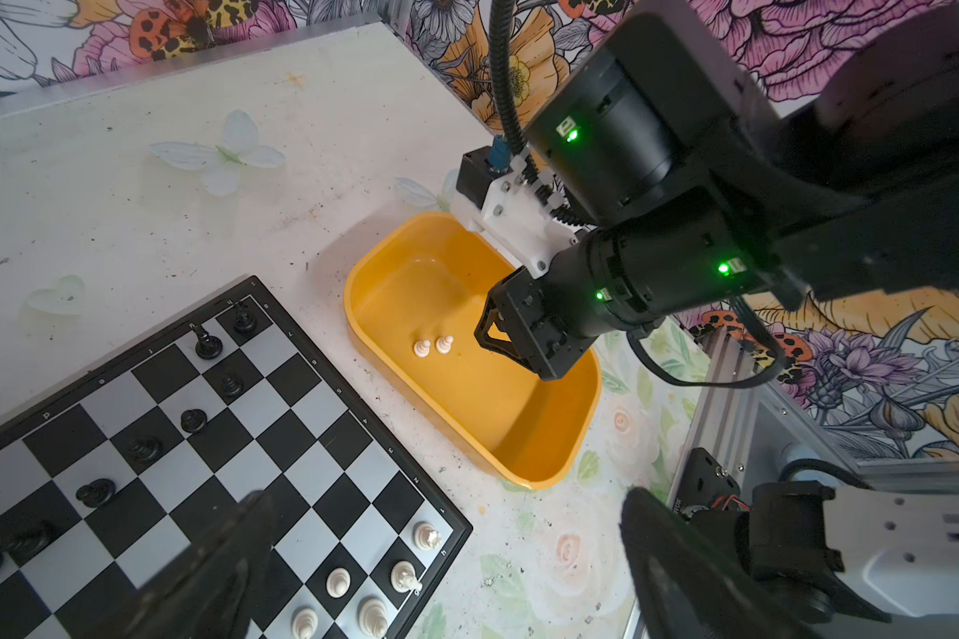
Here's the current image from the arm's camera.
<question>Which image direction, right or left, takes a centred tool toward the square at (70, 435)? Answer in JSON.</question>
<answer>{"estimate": "left"}</answer>
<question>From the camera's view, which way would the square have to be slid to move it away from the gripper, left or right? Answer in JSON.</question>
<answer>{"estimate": "left"}</answer>
